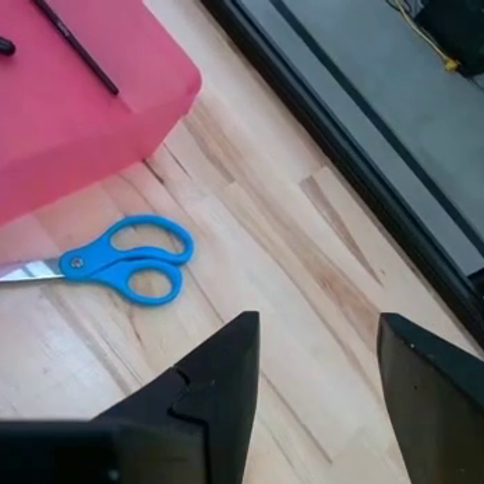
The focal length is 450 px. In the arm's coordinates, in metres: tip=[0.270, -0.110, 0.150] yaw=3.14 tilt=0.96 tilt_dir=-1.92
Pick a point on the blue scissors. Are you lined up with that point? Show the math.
Blue scissors: at (117, 261)
Spot straight below the gripper: (157, 428)
Offset right in the image ≈ -0.037 m
Offset up in the image ≈ 0.088 m
Image right, in the arm's axes = (cos(yaw), sin(yaw)) = (cos(3.14), sin(3.14)) = (-1.000, 0.002)
Image up, in the arm's axes = (-sin(yaw), cos(yaw)) = (-0.002, -1.000)
Move = offset right * image right + offset up * image up = -0.037 * (-1.000, 0.002) + 0.088 * (-0.002, -1.000) = (0.037, -0.088) m
New position = tip + move = (0.270, -0.110) + (0.037, -0.088) = (0.307, -0.198) m
Length of the move = sqrt(0.037^2 + (-0.088)^2) = 0.095 m
Lined up (within 0.02 m)? 0.095 >= 0.02, so no
